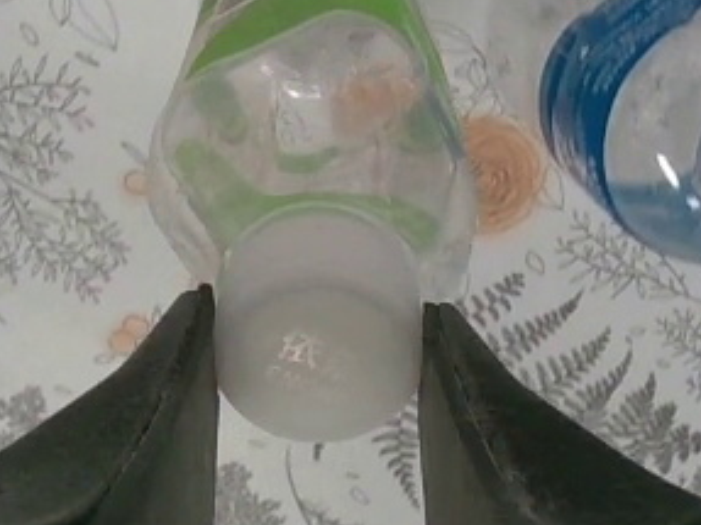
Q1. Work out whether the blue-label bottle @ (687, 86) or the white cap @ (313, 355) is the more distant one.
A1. The blue-label bottle is further away.

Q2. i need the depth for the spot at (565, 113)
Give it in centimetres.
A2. 21.1 centimetres from the camera.

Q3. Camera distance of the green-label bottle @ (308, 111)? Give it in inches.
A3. 6.6 inches or so.

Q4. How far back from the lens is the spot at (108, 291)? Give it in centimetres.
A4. Looks like 32.6 centimetres.

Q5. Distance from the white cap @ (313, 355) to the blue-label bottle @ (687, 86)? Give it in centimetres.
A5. Looks like 9.2 centimetres.

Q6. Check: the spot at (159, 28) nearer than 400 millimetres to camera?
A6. yep

